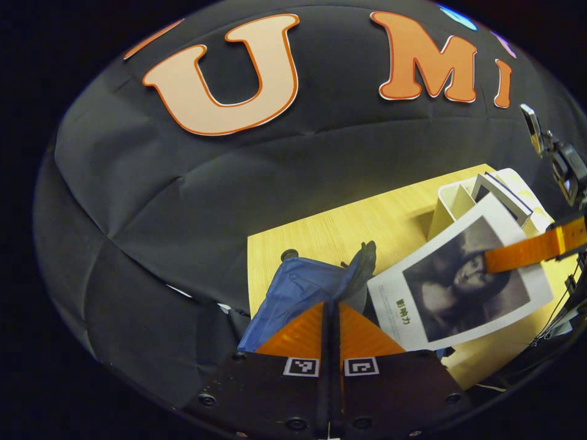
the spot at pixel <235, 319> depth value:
700 mm
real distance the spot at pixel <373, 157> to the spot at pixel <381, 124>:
121 mm
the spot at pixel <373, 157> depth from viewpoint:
498 mm
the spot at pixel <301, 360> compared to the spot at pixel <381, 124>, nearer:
the spot at pixel <301, 360>
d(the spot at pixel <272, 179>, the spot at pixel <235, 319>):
651 mm
